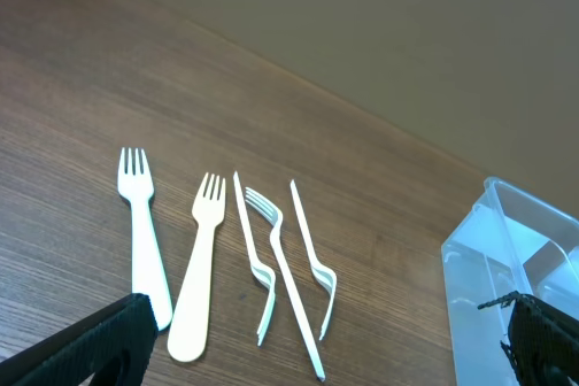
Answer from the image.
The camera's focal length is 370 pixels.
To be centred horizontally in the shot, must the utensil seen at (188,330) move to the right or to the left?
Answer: Right
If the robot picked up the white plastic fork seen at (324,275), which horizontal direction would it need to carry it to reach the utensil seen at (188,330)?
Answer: Left
